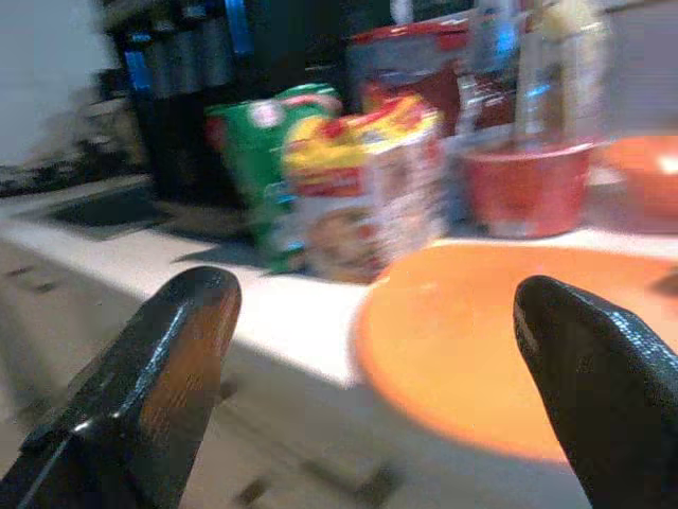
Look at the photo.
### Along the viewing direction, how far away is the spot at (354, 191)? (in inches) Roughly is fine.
13 inches.

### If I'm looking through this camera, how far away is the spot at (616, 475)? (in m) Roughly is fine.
0.07 metres.

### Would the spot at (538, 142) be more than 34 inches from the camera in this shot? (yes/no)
No.

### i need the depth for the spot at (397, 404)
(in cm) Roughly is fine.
20 centimetres.

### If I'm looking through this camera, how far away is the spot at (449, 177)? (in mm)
419 millimetres.

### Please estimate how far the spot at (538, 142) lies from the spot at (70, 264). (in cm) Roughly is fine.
55 centimetres.

